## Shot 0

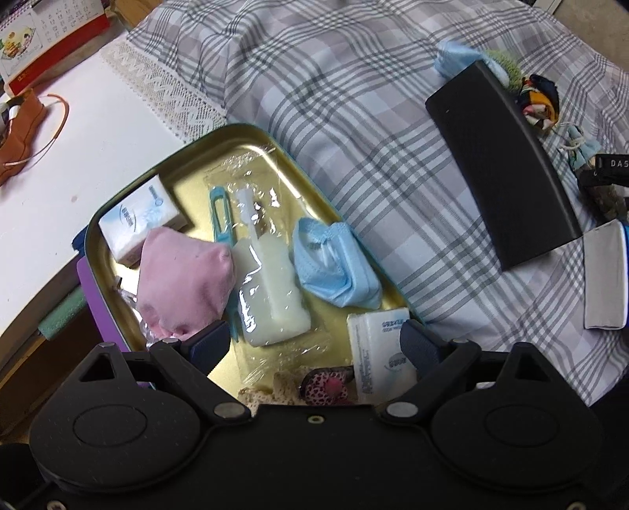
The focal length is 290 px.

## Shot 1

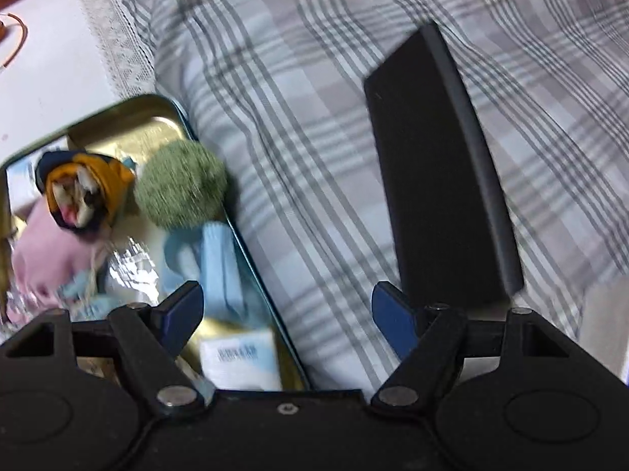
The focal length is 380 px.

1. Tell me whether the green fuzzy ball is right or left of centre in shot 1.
left
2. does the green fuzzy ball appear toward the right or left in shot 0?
right
